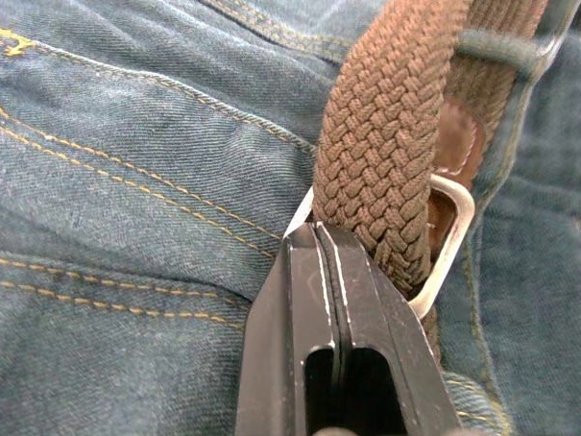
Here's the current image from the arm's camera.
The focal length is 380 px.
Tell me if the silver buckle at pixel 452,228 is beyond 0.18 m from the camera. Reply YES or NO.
NO
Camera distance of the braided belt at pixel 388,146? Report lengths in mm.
84 mm
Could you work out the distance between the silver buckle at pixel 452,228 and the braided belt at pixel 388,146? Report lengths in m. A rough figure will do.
0.03 m
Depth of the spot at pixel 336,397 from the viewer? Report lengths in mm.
63 mm
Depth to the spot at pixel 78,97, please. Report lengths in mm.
108 mm
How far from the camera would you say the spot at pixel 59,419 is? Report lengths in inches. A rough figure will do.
3 in
